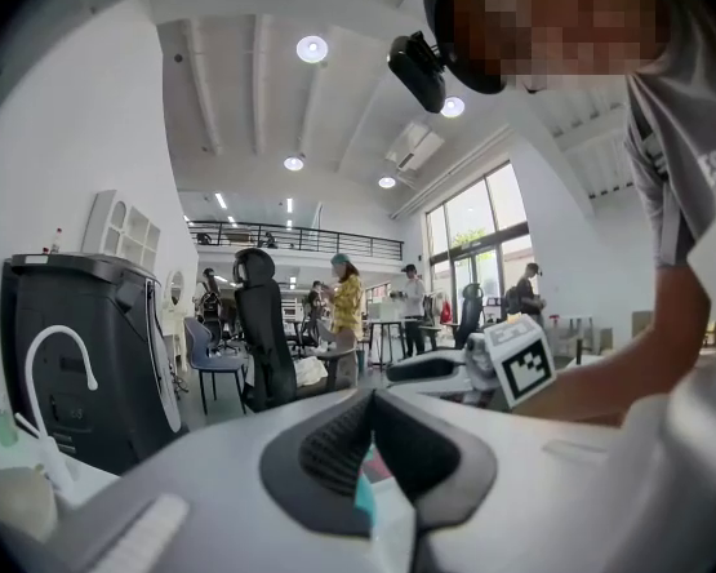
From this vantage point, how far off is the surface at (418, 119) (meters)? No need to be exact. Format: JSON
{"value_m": 4.1}

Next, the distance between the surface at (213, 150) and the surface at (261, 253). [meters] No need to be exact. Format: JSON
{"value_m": 6.9}

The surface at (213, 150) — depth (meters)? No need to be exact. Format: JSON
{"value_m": 4.6}

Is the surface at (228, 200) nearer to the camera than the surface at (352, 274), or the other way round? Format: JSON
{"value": "surface at (352, 274)"}

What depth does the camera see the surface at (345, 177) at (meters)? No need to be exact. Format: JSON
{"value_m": 6.6}

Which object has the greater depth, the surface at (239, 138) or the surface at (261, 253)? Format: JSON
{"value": "surface at (239, 138)"}

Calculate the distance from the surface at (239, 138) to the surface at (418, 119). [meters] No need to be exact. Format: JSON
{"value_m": 5.2}

